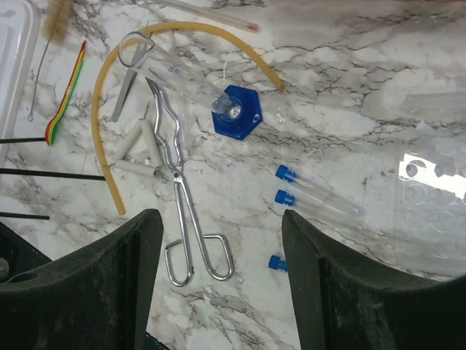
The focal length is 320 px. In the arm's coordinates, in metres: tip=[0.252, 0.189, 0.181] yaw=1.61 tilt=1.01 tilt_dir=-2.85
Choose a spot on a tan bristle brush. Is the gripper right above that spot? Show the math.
Tan bristle brush: at (54, 25)
Where the gripper would land: (291, 209)
Offset right in the image: about -0.314 m
Offset up in the image: about 0.250 m
Image right, in the arm's axes = (cos(yaw), sin(yaw)) = (cos(1.61), sin(1.61)) = (-0.039, 0.999)
Image up, in the arm's axes = (-sin(yaw), cos(yaw)) = (-0.999, -0.039)
Move = offset right * image right + offset up * image up = -0.314 * (-0.039, 0.999) + 0.250 * (-0.999, -0.039) = (-0.238, -0.323) m
Target = tip + move = (0.252, 0.189) + (-0.238, -0.323) = (0.014, -0.134) m
Distance to move = sqrt((-0.238)^2 + (-0.323)^2) = 0.401 m
Lined up (within 0.02 m)? 0.401 >= 0.02, so no
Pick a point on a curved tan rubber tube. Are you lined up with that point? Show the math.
Curved tan rubber tube: at (192, 26)
Where the gripper would land: (291, 209)
Offset right in the image: about -0.102 m
Offset up in the image: about 0.200 m
Image right, in the arm's axes = (cos(yaw), sin(yaw)) = (cos(1.61), sin(1.61)) = (-0.039, 0.999)
Image up, in the arm's axes = (-sin(yaw), cos(yaw)) = (-0.999, -0.039)
Move = offset right * image right + offset up * image up = -0.102 * (-0.039, 0.999) + 0.200 * (-0.999, -0.039) = (-0.196, -0.110) m
Target = tip + move = (0.252, 0.189) + (-0.196, -0.110) = (0.056, 0.079) m
Distance to move = sqrt((-0.196)^2 + (-0.110)^2) = 0.225 m
Lined up (within 0.02 m)? 0.225 >= 0.02, so no
